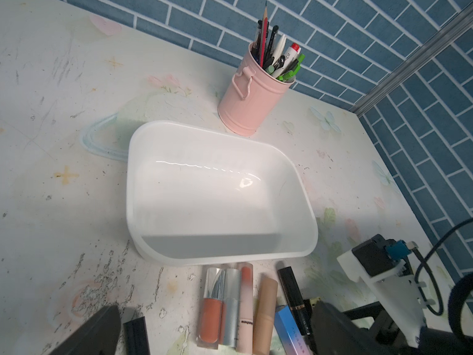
how much to nudge the hand left or right for the pink pen cup @ 256,91
[1] left by 0.066 metres [2] right by 0.066 metres
[2] right by 0.066 metres
Determine if the end effector, advanced 0.5 metres along its pointing direction, would still be short of the pink pen cup @ 256,91.
[1] Yes [2] No
[2] No
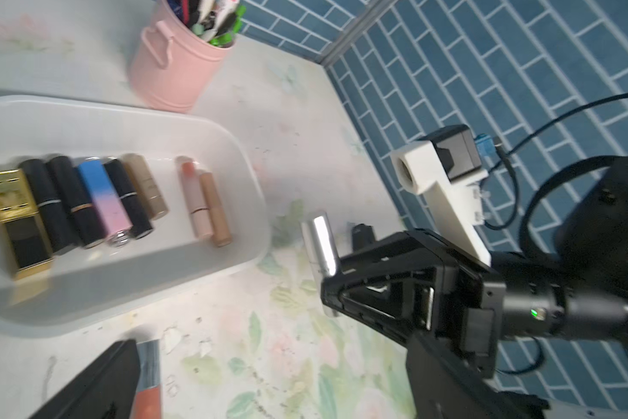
how much to nudge the hand left or right for the pink pen cup @ 176,62
[1] left by 0.107 metres [2] right by 0.107 metres
[1] left by 0.107 metres
Determine if the end effector, advanced 0.2 metres along its pointing direction, would still be short of the pink pen cup @ 176,62.
[1] Yes [2] No
[1] Yes
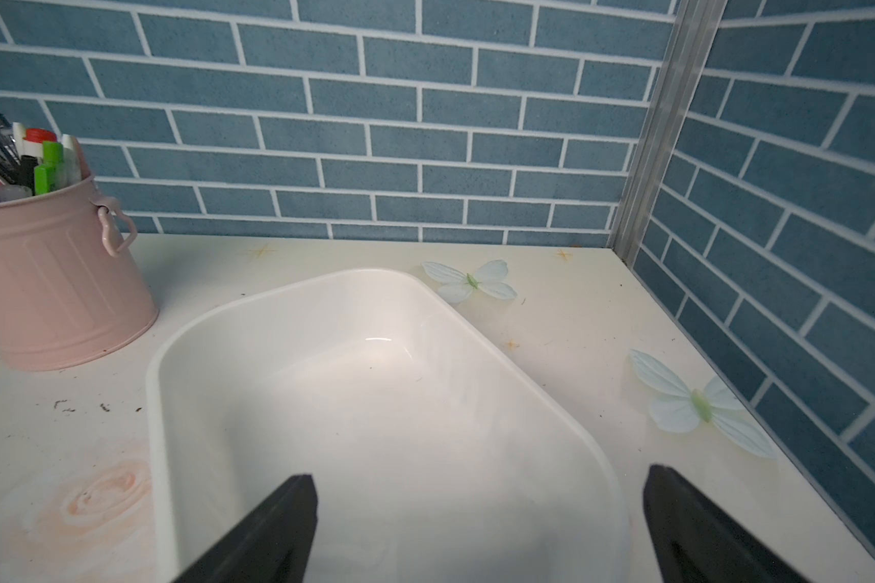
how much to nudge the hand left or right for the pink pen cup @ 64,297
[1] right by 0.284 metres [2] left by 0.284 metres
[2] left by 0.284 metres
Determine if the end effector, advanced 0.09 metres along its pointing direction, would still be short of the pink pen cup @ 64,297.
[1] Yes [2] No
[1] Yes
